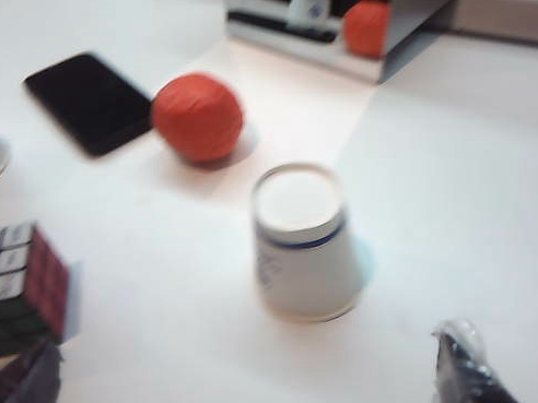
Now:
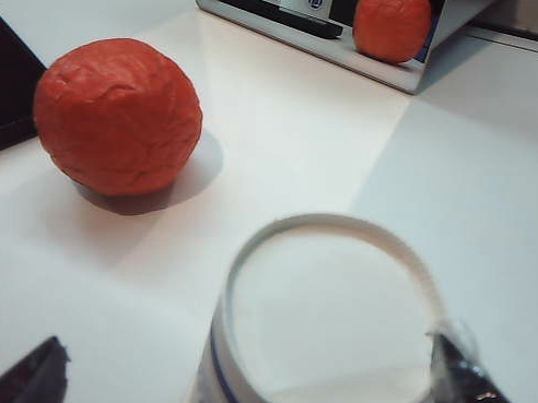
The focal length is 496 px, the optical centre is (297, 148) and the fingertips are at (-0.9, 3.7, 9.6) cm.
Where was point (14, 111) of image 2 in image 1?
[130, 119]
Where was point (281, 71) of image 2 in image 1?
[291, 75]
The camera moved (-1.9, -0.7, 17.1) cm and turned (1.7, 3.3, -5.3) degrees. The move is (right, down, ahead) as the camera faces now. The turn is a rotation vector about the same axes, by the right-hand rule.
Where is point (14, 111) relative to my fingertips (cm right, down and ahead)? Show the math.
In image 1: (130, 119)
Lens distortion: small
Without the rotation = (130, 119) rotated by (-1.7, -3.3, 5.3) degrees = (101, 116)
Disparity in x = 101 - 14 = 87 px
Pixels from centre = 101 - 297 = -196 px
Depth = (focal length * move right - pixels from centre * move ahead) / disparity = (496 * (-1.9) - (-196) * 17.1) / 87 = (-942.4 - (-3351.6)) / 87 = 2409.2 / 87 = 27.7 cm
Right of the camera: about -15.6 cm
Down from the camera: about -2.0 cm
From the fingertips = (right, down, depth) - fingertips = (-15.6, -2.0, 27.7) - (-0.9, 3.7, 9.6) = (-14.7, -5.7, 18.1) cm
Would closing now pinch that exact spot? no
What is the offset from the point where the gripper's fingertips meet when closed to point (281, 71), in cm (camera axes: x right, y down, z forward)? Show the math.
In image 1: (291, 75)
Lens distortion: small, but the parallax is too slight for a reliable depth
Estimated depth: about 34.0 cm
Right of the camera = (x - centre x) * depth / focal length = (281 - 297) * 34.0 / 496 = -1.1 cm
Down from the camera = (y - centre y) * depth / focal length = (71 - 148) * 34.0 / 496 = -5.3 cm
From the fingertips = (right, down, depth) - fingertips = (-1.1, -5.3, 34.0) - (-0.9, 3.7, 9.6) = (-0.2, -9.0, 24.4) cm
Would closing now pinch that exact spot? no
